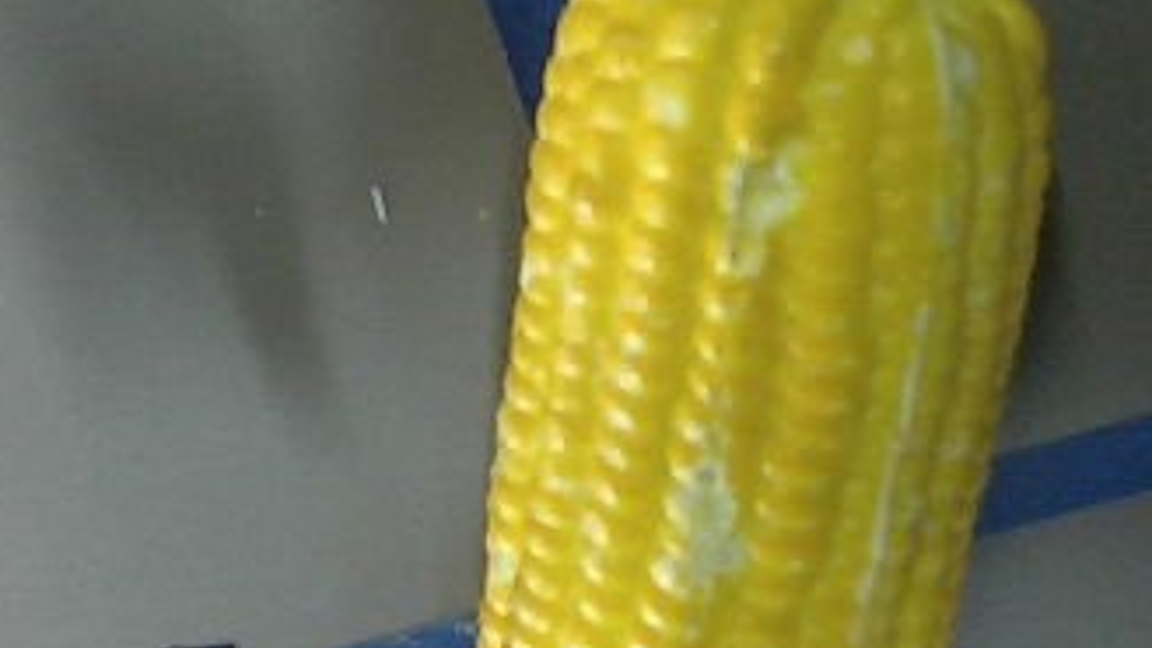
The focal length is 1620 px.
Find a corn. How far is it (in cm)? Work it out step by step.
Pixel: (754, 439)
Edges: (504, 391), (990, 452)
Span in the image = sqrt((990 - 504)^2 + (452 - 391)^2) = 490 px
True span ≈ 4.8 cm
Depth = focal length * true span / span in the image = 1620 * 4.8 / 490 = 15.9 cm
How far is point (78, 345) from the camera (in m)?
0.20
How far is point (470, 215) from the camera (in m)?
0.19
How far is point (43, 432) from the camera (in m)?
0.20
